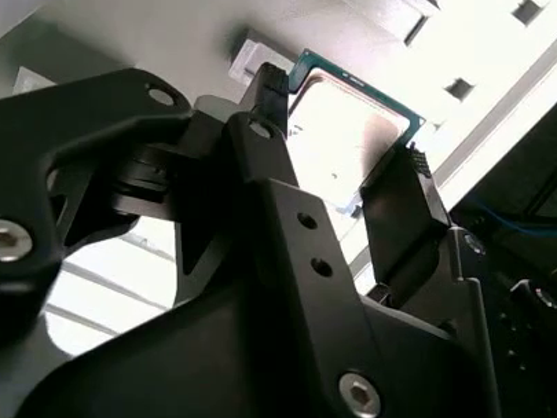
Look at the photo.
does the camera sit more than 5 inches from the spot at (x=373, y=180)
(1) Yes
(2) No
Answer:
1
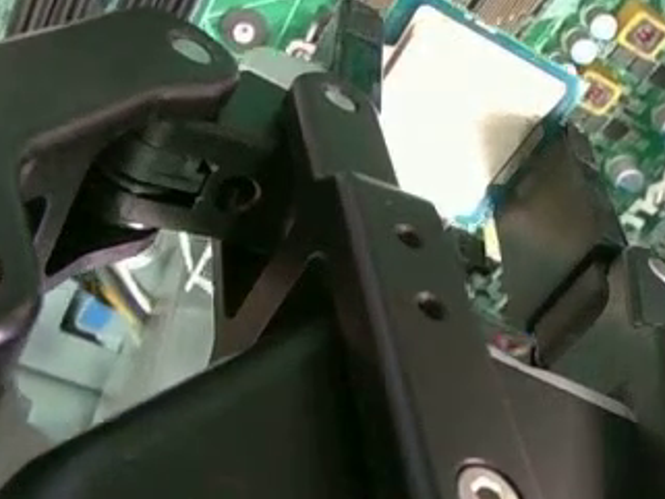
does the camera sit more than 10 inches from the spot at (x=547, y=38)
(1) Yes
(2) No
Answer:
2
